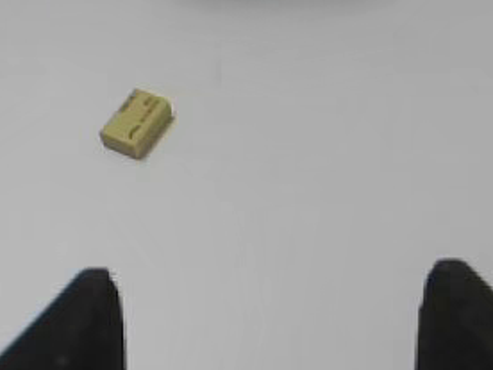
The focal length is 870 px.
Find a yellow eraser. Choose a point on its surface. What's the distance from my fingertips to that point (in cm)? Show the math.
Where the fingertips would meet: at (274, 333), depth ≈ 12.1 cm
Yellow eraser: at (142, 118), depth ≈ 41.4 cm
Forward = object depth − fingertip depth = 41.4 − 12.1 = 29.3 cm
Right of the fingertips ≈ -6.5 cm
Down from the fingertips ≈ -4.0 cm
Straight-line distance = √(forward² + right² + down²) = √(29.3² + (-6.5)² + (-4.0)²) = 30.3 cm
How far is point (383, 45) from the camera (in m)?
0.45
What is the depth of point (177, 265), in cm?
37.5
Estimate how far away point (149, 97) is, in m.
0.42
